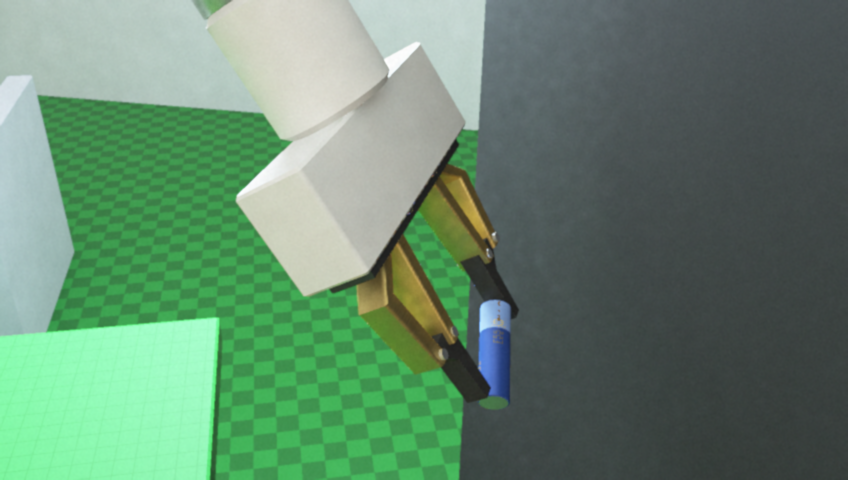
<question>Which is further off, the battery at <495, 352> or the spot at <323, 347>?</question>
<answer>The spot at <323, 347>.</answer>
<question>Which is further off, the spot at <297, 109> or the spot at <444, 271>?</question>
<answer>The spot at <444, 271>.</answer>
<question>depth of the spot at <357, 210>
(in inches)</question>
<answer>11.7 in.</answer>
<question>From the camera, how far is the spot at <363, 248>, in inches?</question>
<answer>11.5 in.</answer>
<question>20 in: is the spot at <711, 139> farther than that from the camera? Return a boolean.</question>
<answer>False</answer>
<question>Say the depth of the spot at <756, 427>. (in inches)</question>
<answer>11.1 in.</answer>
